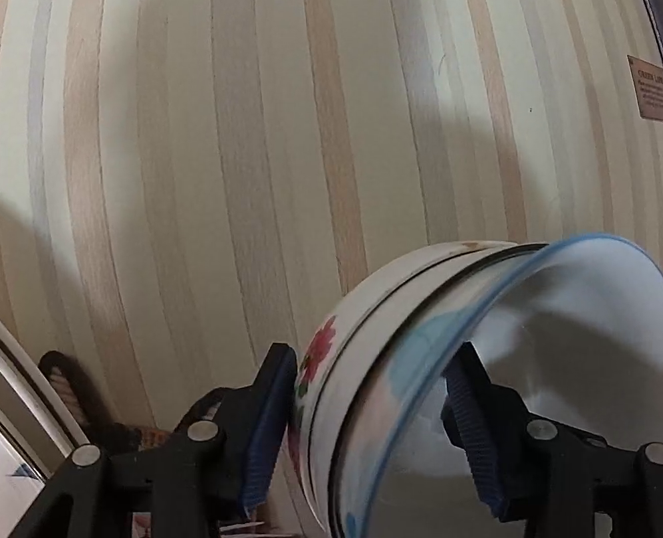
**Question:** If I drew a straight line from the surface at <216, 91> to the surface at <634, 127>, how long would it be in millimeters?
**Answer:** 266

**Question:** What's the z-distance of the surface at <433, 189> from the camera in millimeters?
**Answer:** 169

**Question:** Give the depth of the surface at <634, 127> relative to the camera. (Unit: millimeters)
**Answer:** 214

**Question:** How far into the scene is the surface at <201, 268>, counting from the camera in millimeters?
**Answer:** 143

